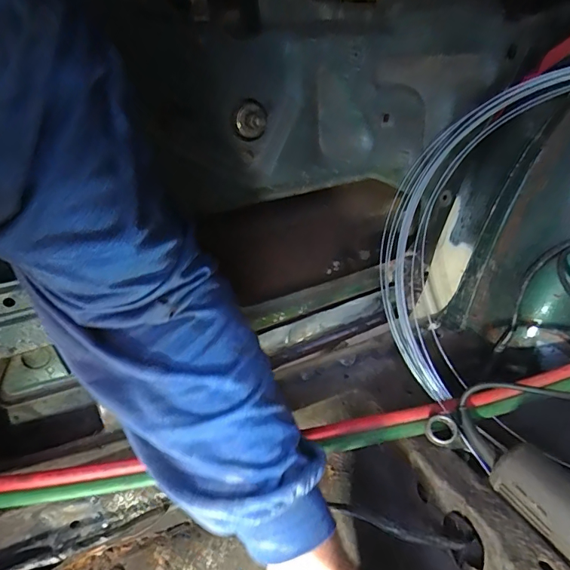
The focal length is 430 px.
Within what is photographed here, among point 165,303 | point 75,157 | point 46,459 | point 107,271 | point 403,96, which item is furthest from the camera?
point 403,96

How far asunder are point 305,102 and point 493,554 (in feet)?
1.45

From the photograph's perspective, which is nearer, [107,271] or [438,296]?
[107,271]

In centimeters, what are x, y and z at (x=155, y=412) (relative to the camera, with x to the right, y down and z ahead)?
(-9.3, 9.1, 30.8)

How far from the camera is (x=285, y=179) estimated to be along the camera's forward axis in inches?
17.81

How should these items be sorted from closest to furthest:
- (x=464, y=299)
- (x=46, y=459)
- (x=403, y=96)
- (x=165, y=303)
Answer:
(x=165, y=303)
(x=46, y=459)
(x=403, y=96)
(x=464, y=299)

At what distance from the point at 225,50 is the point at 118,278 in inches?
10.27

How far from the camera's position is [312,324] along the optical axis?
551 mm

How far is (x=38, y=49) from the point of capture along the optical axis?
178mm

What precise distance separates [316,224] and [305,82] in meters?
0.21

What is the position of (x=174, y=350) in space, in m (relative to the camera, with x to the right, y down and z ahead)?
(-0.079, 0.047, 0.306)

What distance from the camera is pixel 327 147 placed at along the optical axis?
47.3 cm

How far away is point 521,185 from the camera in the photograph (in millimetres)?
530

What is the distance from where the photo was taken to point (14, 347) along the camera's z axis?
38.4 centimetres

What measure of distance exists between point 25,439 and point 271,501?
316mm

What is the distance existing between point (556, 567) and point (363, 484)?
0.651ft

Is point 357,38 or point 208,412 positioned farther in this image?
point 357,38

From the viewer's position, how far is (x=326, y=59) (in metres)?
0.44

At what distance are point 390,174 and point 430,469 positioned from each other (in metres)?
0.33

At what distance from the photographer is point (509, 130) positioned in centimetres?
51.8

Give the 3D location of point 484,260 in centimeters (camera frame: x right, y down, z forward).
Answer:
(26.4, -3.2, 57.0)

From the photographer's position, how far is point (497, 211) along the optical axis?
0.55 metres

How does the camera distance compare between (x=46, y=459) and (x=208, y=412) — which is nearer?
(x=208, y=412)
